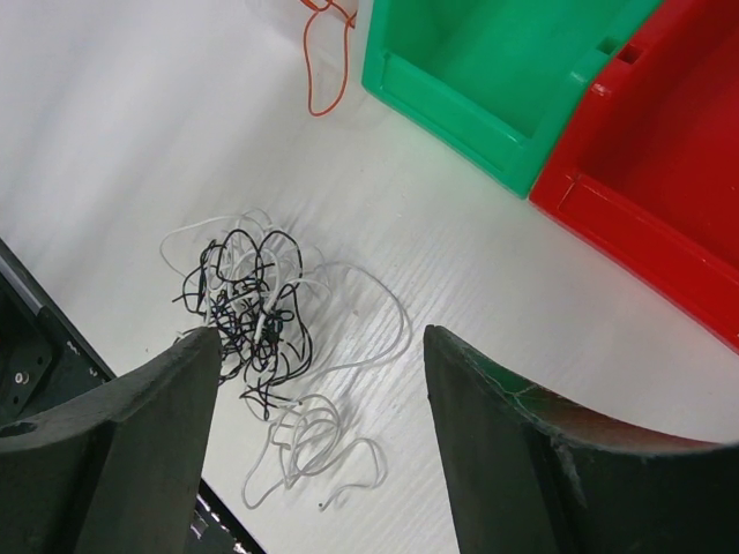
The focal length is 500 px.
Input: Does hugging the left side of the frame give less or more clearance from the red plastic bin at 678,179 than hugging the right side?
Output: More.
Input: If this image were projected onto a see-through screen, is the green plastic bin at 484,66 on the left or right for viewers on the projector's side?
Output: Right.
